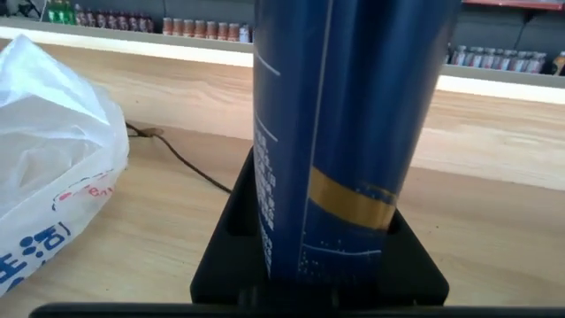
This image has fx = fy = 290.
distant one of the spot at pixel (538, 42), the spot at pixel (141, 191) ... the spot at pixel (538, 42)
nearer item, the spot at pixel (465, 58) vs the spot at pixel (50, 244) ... the spot at pixel (50, 244)
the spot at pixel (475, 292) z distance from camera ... 26.3 centimetres
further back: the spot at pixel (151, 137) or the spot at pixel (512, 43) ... the spot at pixel (512, 43)
